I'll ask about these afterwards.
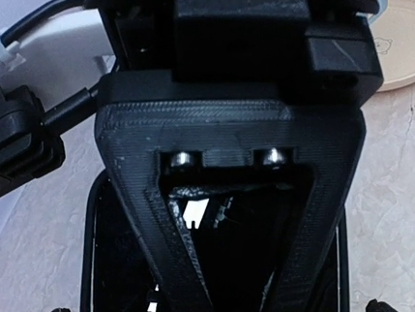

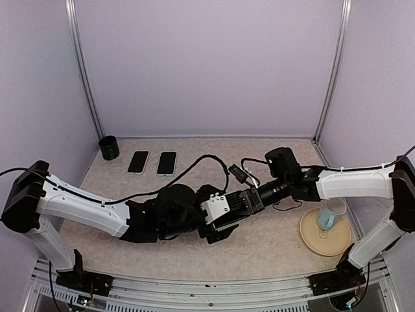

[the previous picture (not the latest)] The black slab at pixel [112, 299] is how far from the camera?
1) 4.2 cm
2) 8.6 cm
2) 8.6 cm
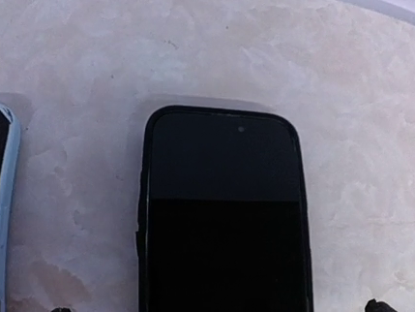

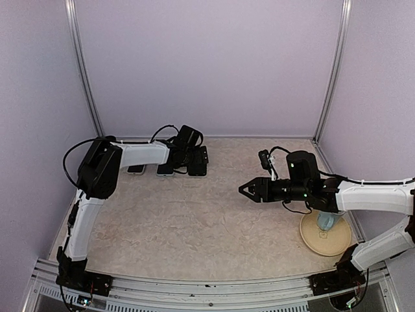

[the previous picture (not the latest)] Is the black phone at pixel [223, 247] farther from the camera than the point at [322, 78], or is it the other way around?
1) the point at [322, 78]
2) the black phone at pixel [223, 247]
1) the point at [322, 78]
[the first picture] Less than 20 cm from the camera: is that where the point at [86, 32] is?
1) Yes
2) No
1) Yes
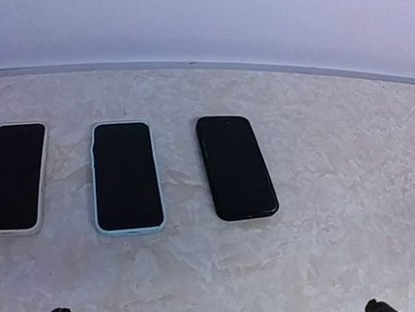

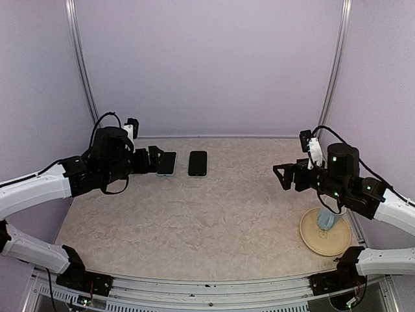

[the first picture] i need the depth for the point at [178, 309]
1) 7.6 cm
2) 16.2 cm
1) 7.6 cm
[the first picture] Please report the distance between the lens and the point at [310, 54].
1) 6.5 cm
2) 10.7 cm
1) 6.5 cm
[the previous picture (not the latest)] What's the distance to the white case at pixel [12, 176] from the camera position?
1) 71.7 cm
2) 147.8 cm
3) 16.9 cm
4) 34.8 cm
4) 34.8 cm
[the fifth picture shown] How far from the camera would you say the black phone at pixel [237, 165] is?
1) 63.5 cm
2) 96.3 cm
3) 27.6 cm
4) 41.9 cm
4) 41.9 cm
